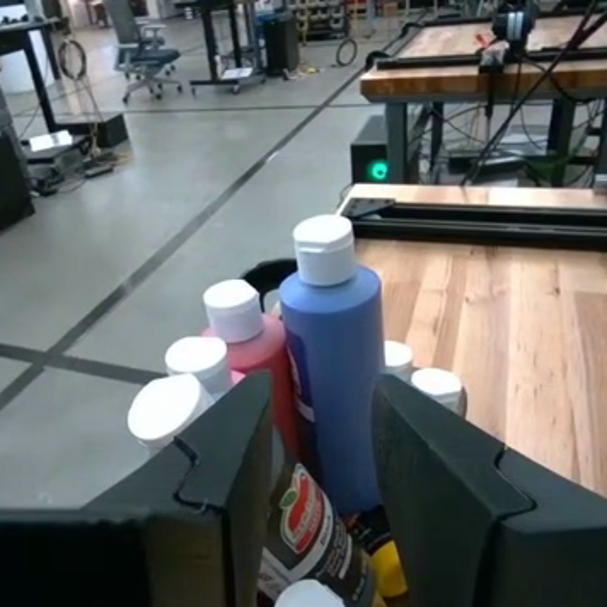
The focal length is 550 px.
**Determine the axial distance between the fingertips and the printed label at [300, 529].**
Looks like 0.071 meters.

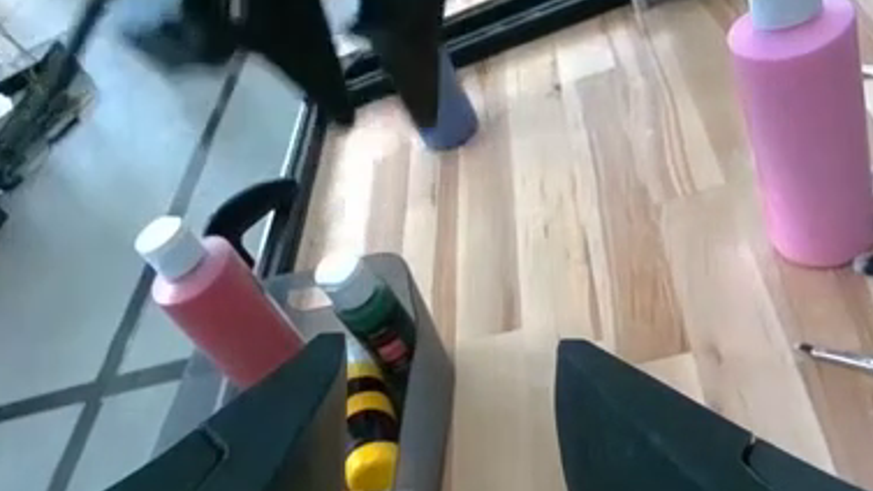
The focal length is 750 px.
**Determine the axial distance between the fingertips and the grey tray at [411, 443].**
Looks like 0.227 meters.

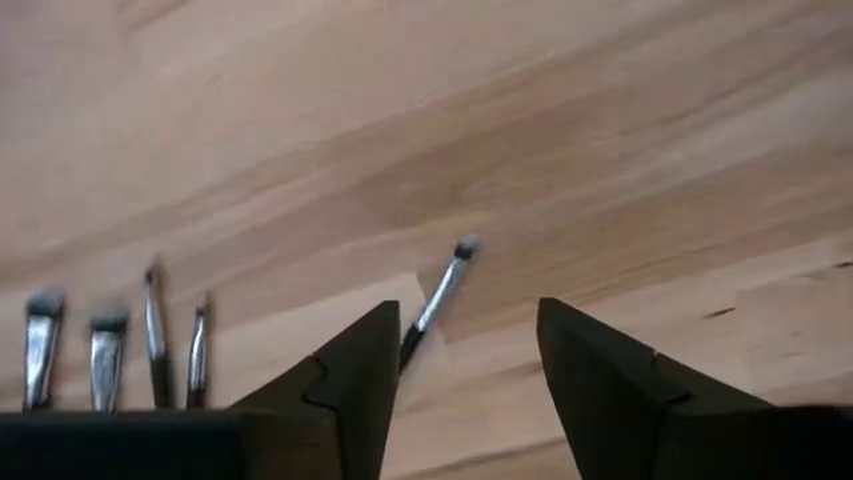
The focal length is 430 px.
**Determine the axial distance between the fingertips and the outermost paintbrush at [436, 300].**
Looks like 0.043 meters.

